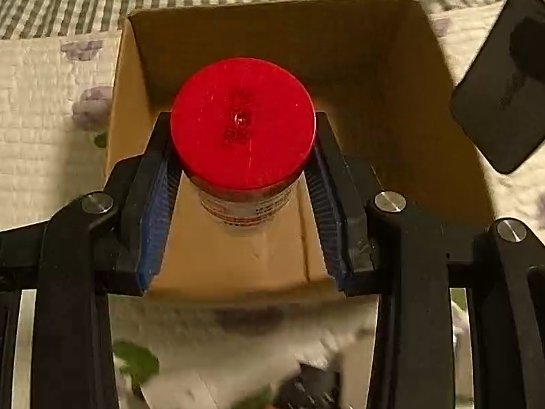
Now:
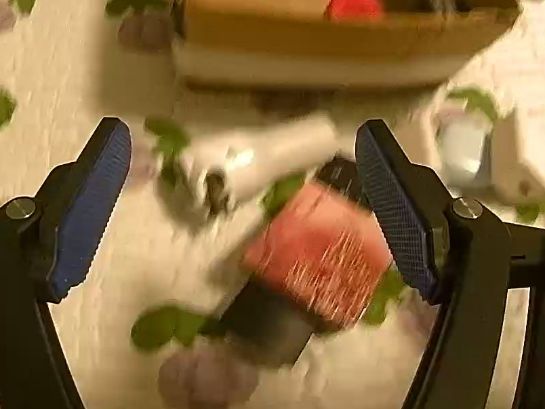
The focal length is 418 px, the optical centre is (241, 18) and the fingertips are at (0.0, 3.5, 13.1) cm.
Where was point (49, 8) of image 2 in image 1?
[5, 213]
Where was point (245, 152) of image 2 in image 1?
[203, 391]
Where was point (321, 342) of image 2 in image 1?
out of view
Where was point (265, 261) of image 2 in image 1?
out of view
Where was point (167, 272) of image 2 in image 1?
out of view
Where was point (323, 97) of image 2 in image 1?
[285, 310]
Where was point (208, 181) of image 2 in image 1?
out of view
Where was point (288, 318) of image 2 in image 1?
out of view
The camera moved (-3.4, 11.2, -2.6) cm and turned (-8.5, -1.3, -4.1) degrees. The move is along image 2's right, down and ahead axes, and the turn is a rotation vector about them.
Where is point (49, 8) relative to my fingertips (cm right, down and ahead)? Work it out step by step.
Match in image 1: (5, 213)
Lens distortion: too large to triangulate
Estimated depth ~ 32.5 cm
Right of the camera ~ -16.1 cm
Down from the camera ~ -0.9 cm
From the fingertips = (right, down, depth) - fingertips = (-16.1, -0.9, 32.5) - (0.0, 3.5, 13.1) = (-16.1, -4.4, 19.4) cm
If I closed now, would that point be between the fingertips? no
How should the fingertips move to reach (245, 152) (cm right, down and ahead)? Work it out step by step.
Match in image 1: (203, 391)
Lens distortion: too large to triangulate
Estimated depth ~ 22.5 cm
Right of the camera ~ 0.2 cm
Down from the camera ~ 7.5 cm
From the fingertips = (right, down, depth) - fingertips = (0.2, 7.5, 22.5) - (0.0, 3.5, 13.1) = (0.2, 4.0, 9.4) cm
If I closed now, would that point be between the fingertips? no
